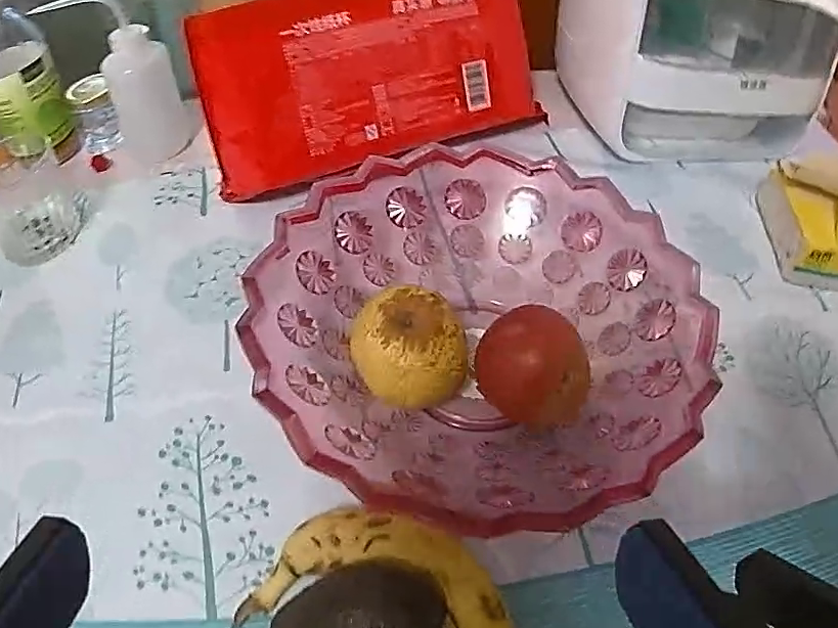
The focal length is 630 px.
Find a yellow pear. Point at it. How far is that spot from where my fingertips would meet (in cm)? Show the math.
Where the fingertips would meet: pixel (342, 510), depth: about 13.1 cm
Yellow pear: pixel (408, 347), depth: about 33.6 cm
Forward = object depth - fingertip depth = 33.6 - 13.1 = 20.5 cm
Right of the fingertips: about 3.5 cm
Down from the fingertips: about -3.4 cm
Straight-line distance = sqrt(forward^2 + right^2 + down^2) = sqrt(20.5^2 + 3.5^2 + (-3.4)^2) = 21.1 cm
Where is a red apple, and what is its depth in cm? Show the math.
Location: (533, 363)
Edges: (512, 310), (551, 428)
Span in pixels = sqrt((551 - 512)^2 + (428 - 310)^2) = 124 px
True span: about 7.0 cm
Distance from the camera = focal length * true span / span in pixels = 630 * 7.0 / 124 = 35.6 cm
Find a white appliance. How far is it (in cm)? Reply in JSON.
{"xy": [705, 42], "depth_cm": 40.7}
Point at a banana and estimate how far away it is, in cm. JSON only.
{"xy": [450, 563], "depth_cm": 29.5}
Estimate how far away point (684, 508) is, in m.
0.327
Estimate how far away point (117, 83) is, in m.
0.484
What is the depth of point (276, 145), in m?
0.461
